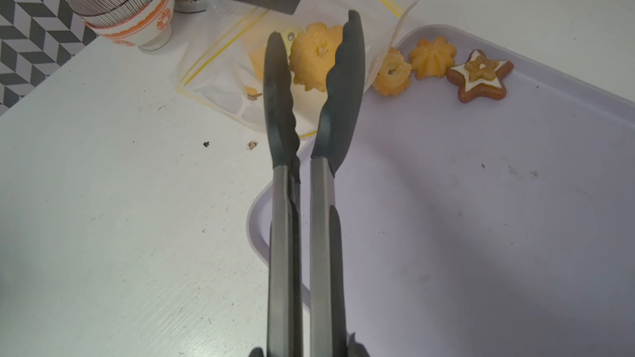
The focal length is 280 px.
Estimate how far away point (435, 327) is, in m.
0.199
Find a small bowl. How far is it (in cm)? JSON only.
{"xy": [146, 32], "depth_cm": 34.9}
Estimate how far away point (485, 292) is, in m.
0.201
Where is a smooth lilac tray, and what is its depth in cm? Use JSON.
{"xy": [507, 205], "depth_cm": 21.9}
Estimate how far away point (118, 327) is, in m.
0.254
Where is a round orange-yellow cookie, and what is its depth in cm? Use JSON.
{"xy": [431, 58], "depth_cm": 27.1}
